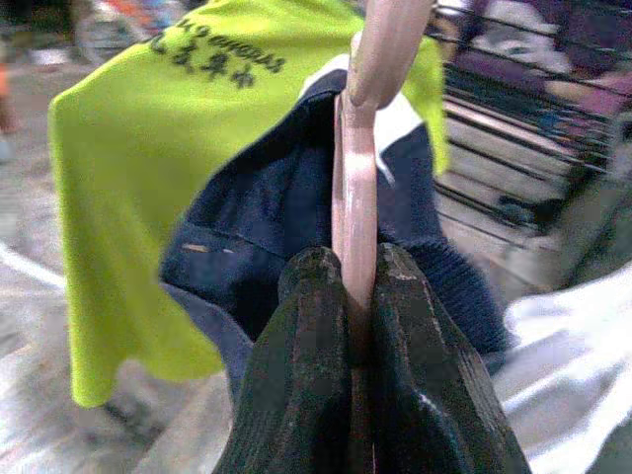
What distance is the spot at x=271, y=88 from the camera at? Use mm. 341 millimeters
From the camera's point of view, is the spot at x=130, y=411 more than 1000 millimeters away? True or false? False
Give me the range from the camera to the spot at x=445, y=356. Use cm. 6.1 centimeters
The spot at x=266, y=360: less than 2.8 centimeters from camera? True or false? False
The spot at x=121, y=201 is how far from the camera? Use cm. 34.9 centimeters
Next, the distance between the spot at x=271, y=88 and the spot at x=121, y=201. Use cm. 16.2 centimeters
